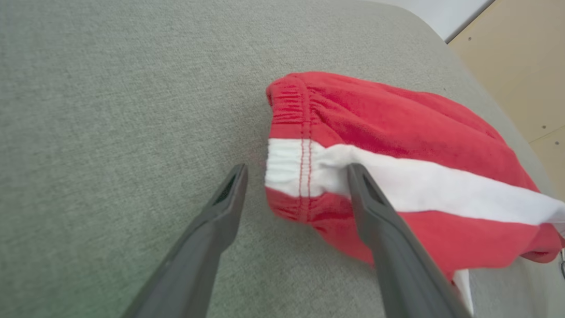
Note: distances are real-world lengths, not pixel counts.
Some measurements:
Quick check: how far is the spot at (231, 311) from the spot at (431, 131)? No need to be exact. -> ~0.12 m
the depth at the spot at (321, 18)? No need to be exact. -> ~0.28 m
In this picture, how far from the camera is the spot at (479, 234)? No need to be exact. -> ~0.12 m
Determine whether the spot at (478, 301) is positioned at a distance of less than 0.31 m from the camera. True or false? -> true
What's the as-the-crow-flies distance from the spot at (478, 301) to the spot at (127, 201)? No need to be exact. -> ~0.24 m
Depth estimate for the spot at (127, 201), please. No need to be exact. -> ~0.11 m
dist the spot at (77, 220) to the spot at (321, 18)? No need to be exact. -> ~0.28 m
